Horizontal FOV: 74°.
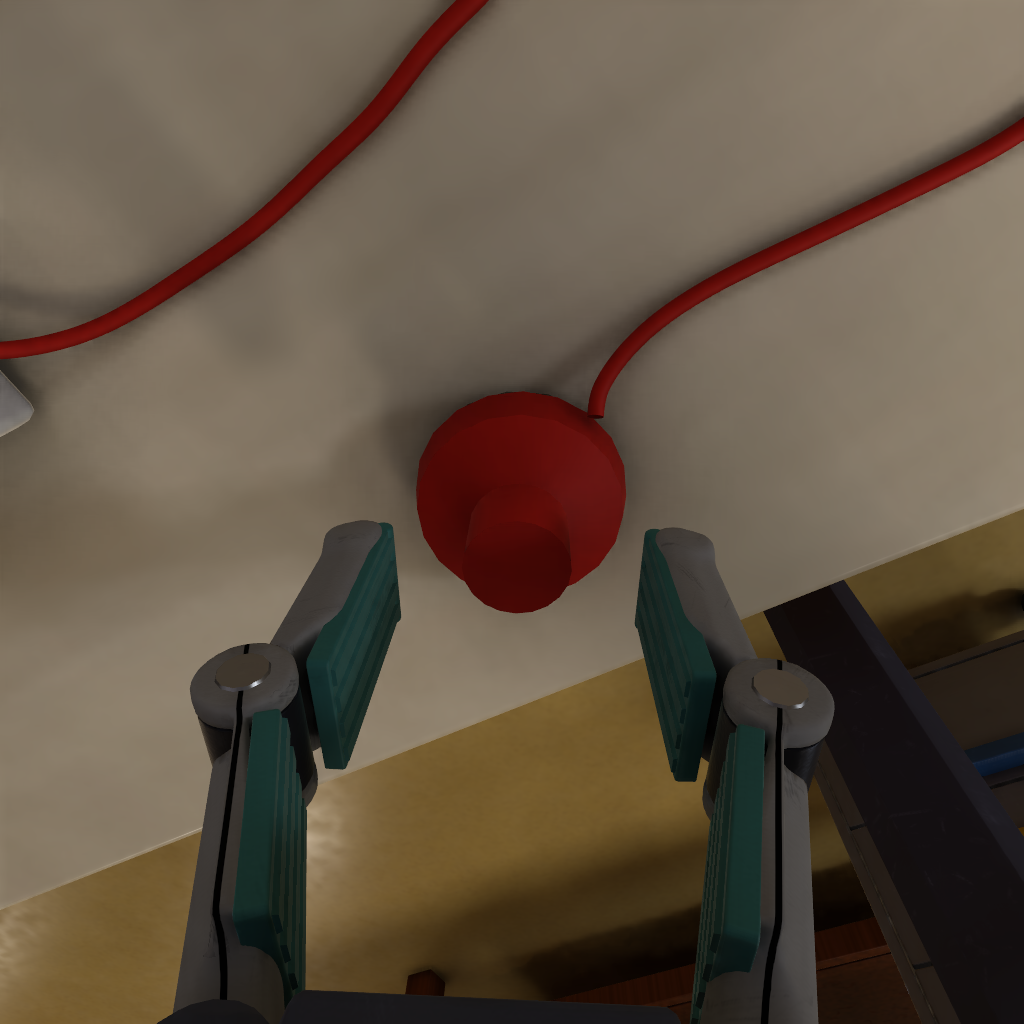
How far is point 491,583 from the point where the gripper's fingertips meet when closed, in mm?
16

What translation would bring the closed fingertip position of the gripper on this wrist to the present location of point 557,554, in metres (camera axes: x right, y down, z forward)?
(0.009, -0.010, 0.010)

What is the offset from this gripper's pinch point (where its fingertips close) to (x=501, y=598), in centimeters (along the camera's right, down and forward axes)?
(-0.3, 0.0, 1.6)

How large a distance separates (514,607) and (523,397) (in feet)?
0.167

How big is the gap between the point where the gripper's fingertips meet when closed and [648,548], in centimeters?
2.9

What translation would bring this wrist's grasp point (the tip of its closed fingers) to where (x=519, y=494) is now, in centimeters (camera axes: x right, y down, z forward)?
(0.1, -2.3, 1.8)

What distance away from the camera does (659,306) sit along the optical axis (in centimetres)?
16.1

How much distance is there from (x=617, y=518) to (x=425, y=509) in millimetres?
48

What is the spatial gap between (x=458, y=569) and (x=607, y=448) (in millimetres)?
50

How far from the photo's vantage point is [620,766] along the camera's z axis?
4.871ft

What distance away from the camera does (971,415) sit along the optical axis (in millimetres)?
171

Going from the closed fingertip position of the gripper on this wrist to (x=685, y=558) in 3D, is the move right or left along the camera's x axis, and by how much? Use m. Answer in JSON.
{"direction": "right", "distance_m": 0.032}

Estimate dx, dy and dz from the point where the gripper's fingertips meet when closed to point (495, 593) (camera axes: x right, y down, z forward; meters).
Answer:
(-0.004, -0.001, 0.016)

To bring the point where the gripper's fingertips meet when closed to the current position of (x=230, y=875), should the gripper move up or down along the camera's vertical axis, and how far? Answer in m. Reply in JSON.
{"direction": "down", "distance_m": 0.020}

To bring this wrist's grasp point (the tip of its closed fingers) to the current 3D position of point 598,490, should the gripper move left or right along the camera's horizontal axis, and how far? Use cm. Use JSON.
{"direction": "right", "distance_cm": 2.0}

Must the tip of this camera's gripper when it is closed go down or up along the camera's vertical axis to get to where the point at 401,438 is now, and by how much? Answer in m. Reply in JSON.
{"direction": "up", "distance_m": 0.039}

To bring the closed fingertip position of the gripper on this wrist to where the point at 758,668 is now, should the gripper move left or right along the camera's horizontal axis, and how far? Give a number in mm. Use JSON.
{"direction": "right", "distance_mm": 36}

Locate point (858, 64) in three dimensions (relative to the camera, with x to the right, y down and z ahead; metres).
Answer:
(0.070, -0.091, 0.137)

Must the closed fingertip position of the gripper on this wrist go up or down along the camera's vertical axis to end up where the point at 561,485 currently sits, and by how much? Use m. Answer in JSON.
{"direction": "up", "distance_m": 0.026}

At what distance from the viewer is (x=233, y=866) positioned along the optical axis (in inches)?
2.92
